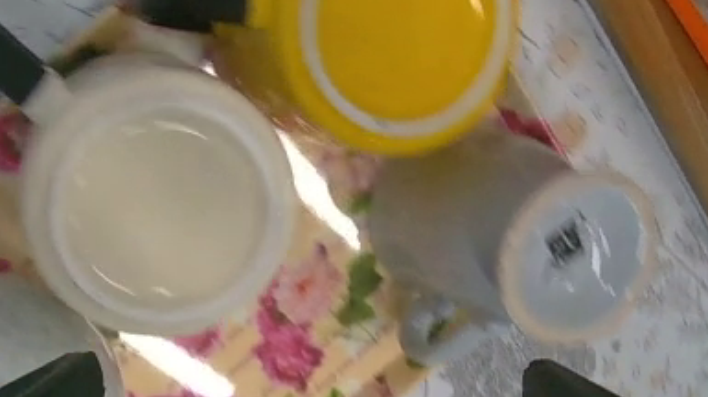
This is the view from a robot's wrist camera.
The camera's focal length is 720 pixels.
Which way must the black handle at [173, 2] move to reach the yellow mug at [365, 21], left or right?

right

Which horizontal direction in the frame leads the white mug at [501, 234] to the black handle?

left

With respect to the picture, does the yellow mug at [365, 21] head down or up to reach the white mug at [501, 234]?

down

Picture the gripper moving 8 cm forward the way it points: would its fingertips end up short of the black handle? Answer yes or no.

yes

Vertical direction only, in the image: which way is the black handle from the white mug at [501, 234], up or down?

up

